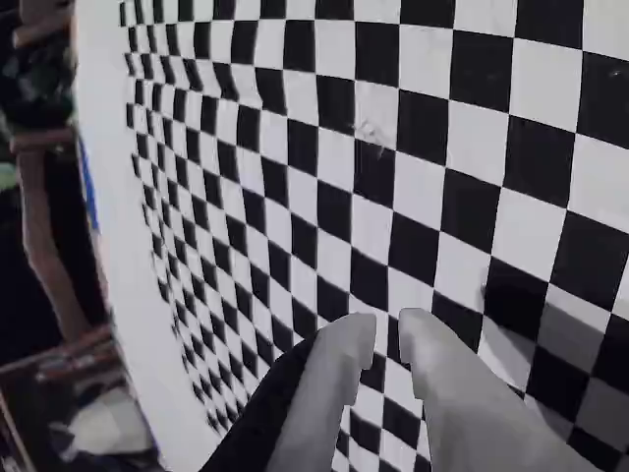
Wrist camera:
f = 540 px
| depth at point (x=226, y=118) | 10 inches |
| lens-to-point (x=213, y=257) distance | 12 inches |
| lens-to-point (x=371, y=179) distance | 7 inches |
| point (x=261, y=265) z-depth | 10 inches |
| distance from camera to point (x=266, y=339) | 11 inches |
| farther one between point (x=280, y=145) and point (x=225, y=415) | point (x=225, y=415) |
